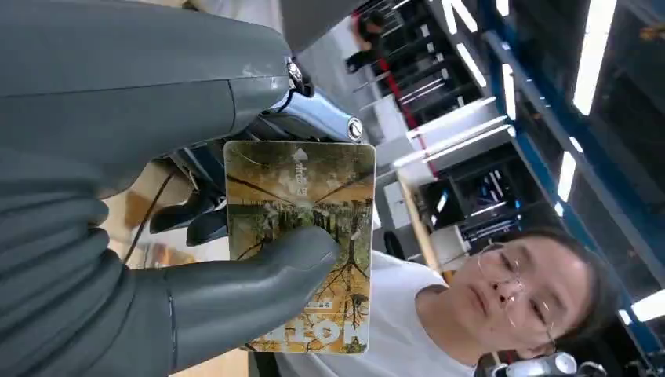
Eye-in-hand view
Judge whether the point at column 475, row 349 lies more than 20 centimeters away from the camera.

yes

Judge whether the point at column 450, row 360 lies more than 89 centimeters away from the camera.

no

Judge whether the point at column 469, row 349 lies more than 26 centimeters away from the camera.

yes

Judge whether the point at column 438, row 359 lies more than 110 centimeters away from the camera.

no

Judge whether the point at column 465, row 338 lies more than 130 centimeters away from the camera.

no

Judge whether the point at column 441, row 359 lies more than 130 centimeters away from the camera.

no

